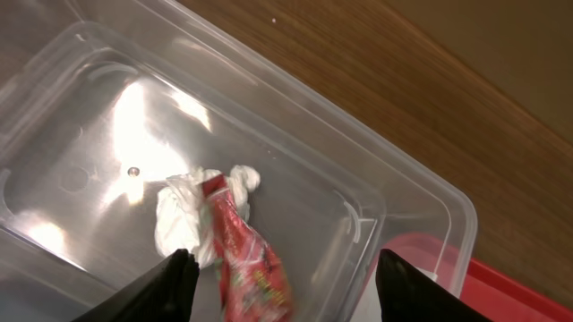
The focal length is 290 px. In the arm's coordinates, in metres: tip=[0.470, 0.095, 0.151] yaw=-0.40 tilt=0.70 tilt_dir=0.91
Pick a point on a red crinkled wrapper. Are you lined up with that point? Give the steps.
Red crinkled wrapper: pixel (246, 263)
Spot straight below the gripper: (250, 243)
Offset right in the image ≈ -0.002 m
Offset up in the image ≈ -0.013 m
Image right, in the arm's axes = (cos(yaw), sin(yaw)) = (cos(-0.40), sin(-0.40)) = (0.921, -0.389)
Image up, in the arm's axes = (-sin(yaw), cos(yaw)) = (0.389, 0.921)
Move = offset right * image right + offset up * image up = -0.002 * (0.921, -0.389) + (-0.013) * (0.389, 0.921) = (-0.007, -0.011) m
New position = tip + move = (0.470, 0.095) + (-0.007, -0.011) = (0.463, 0.084) m
Distance to move = sqrt((-0.007)^2 + (-0.011)^2) = 0.013 m
Lined up (within 0.02 m)? 0.013 < 0.02, so yes
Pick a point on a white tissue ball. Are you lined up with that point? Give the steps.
White tissue ball: pixel (183, 219)
Spot straight below the gripper: (250, 243)
Offset right in the image ≈ -0.047 m
Offset up in the image ≈ 0.016 m
Image right, in the arm's axes = (cos(yaw), sin(yaw)) = (cos(-0.40), sin(-0.40)) = (0.921, -0.389)
Image up, in the arm's axes = (-sin(yaw), cos(yaw)) = (0.389, 0.921)
Move = offset right * image right + offset up * image up = -0.047 * (0.921, -0.389) + 0.016 * (0.389, 0.921) = (-0.037, 0.033) m
New position = tip + move = (0.470, 0.095) + (-0.037, 0.033) = (0.433, 0.128) m
Distance to move = sqrt((-0.037)^2 + 0.033^2) = 0.050 m
Lined up (within 0.02 m)? 0.050 >= 0.02, so no
